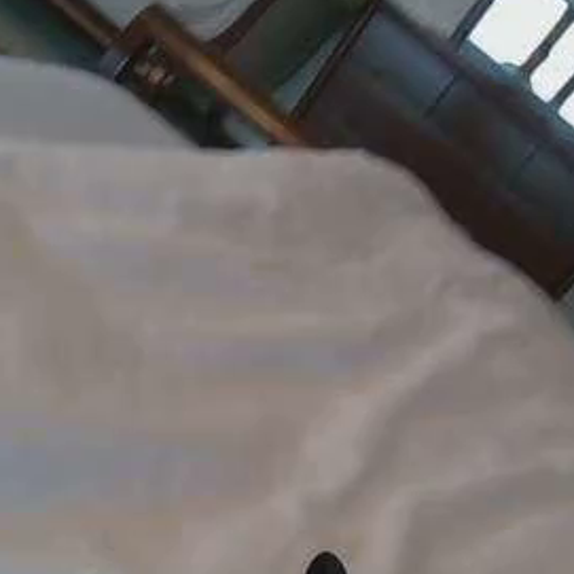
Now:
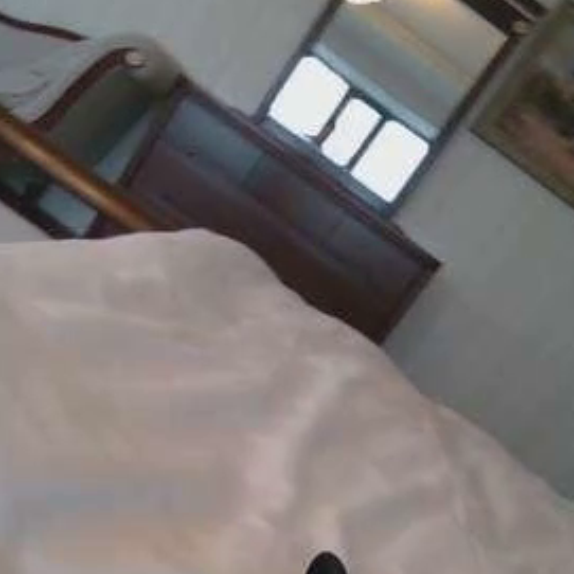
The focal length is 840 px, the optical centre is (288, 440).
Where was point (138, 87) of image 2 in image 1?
[328, 2]
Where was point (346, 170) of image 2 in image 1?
[552, 103]
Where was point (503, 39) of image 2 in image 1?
out of view
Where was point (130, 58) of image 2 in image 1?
out of view
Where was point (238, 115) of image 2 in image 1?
[433, 35]
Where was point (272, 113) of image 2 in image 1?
[473, 35]
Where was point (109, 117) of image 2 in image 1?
[295, 34]
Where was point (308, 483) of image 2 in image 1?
[386, 457]
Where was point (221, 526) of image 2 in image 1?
[232, 508]
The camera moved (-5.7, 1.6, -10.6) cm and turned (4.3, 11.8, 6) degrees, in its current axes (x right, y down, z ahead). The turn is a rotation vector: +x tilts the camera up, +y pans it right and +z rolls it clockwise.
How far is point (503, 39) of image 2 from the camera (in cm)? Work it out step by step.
Same point in image 1: out of view, so can't triangulate
Depth by eye ≈ 321.2 cm
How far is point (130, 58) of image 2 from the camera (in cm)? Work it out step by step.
Same point in image 1: out of view, so can't triangulate
Depth by eye ≈ 265.1 cm
